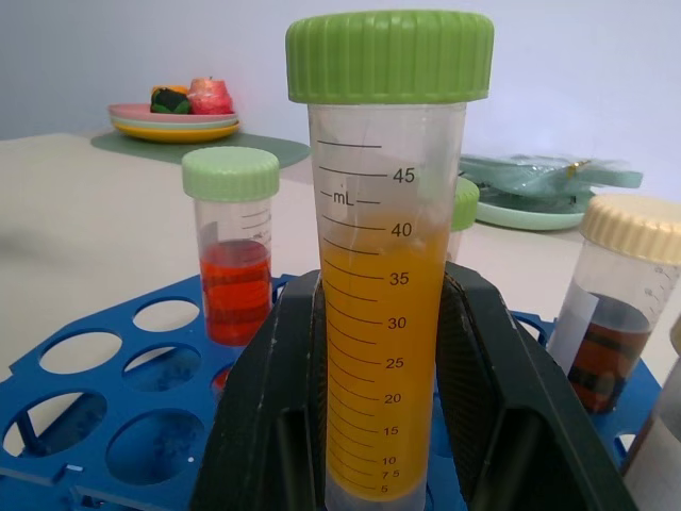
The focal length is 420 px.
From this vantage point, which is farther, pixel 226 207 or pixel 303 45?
pixel 226 207

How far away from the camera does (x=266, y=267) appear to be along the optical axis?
16.7cm

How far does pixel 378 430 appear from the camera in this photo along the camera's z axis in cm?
8.9

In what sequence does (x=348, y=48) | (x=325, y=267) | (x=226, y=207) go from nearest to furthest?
(x=348, y=48)
(x=325, y=267)
(x=226, y=207)

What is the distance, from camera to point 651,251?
0.126 meters

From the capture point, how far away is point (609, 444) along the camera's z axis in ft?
0.455

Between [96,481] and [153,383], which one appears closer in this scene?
[96,481]

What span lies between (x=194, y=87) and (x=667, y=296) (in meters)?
0.734

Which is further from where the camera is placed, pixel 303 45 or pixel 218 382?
pixel 218 382

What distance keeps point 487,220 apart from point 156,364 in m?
0.357

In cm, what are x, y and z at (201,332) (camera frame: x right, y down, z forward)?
(-5.7, 3.4, 17.7)

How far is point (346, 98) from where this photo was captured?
65 millimetres

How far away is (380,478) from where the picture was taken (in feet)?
0.306

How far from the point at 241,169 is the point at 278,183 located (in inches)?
0.63

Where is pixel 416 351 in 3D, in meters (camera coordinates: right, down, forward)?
(0.016, 0.020, 0.083)

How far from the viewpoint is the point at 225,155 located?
6.21 inches

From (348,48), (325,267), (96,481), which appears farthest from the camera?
(96,481)

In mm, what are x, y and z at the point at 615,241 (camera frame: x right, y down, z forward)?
(89, -4, 131)

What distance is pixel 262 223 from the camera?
0.510 feet

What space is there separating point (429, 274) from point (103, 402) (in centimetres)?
17.8

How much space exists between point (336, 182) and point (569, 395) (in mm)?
49

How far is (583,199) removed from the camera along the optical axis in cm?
43.8

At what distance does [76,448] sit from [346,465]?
0.271ft
